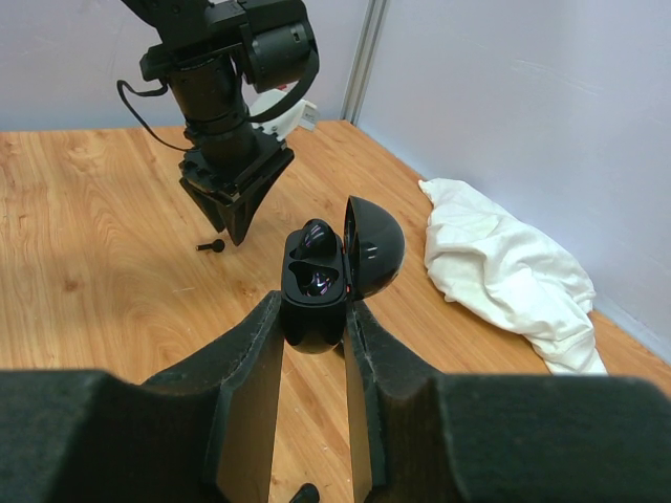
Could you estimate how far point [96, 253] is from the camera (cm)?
43.6 centimetres
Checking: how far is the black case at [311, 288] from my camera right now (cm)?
12.5 centimetres
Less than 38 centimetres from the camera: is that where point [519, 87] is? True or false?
false
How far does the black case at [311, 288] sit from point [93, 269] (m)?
0.379 metres
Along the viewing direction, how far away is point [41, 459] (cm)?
3.0 centimetres
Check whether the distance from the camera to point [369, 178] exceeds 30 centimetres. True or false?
true
